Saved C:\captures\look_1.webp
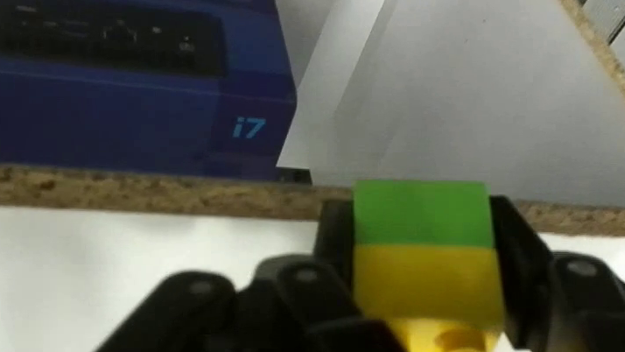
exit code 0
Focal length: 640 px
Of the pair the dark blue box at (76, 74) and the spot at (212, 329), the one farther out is the dark blue box at (76, 74).
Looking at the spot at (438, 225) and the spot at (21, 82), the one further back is the spot at (21, 82).
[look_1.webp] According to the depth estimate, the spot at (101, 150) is 0.29 metres from the camera.
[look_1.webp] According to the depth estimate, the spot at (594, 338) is 0.10 metres from the camera.
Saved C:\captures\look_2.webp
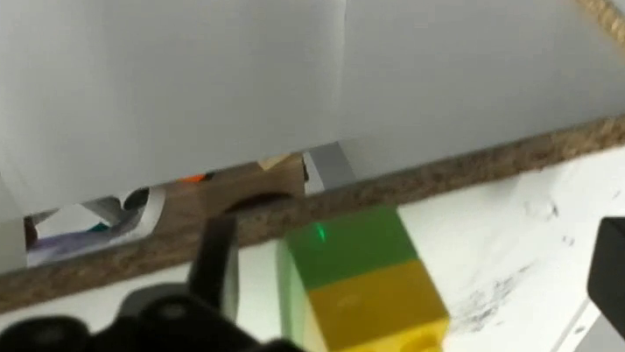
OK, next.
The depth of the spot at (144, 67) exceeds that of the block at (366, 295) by 0.34 metres.
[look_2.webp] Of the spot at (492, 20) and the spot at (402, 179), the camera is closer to the spot at (402, 179).
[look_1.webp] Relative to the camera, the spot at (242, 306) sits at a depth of 0.12 metres.
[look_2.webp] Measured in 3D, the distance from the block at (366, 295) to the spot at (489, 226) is 0.07 metres.
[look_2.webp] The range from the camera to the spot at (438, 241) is 0.21 metres.
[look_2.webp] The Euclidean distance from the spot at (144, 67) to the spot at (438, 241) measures 0.35 metres.
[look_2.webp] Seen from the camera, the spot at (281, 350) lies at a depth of 0.09 metres.
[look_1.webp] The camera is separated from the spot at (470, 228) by 0.15 metres.
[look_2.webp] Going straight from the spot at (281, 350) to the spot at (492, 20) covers 0.27 metres.
